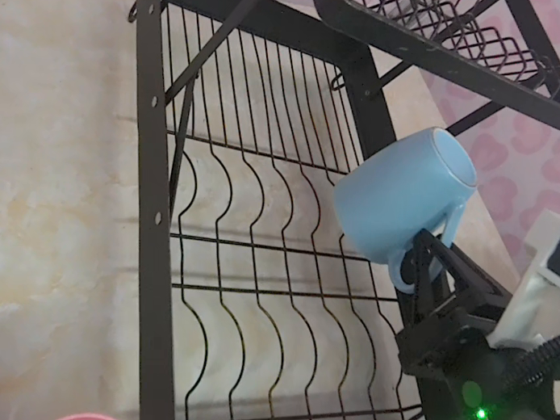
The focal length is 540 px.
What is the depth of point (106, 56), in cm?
50.1
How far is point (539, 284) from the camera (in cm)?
34.6
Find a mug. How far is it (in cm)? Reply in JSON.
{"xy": [390, 198], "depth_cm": 44.3}
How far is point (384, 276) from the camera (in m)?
0.548
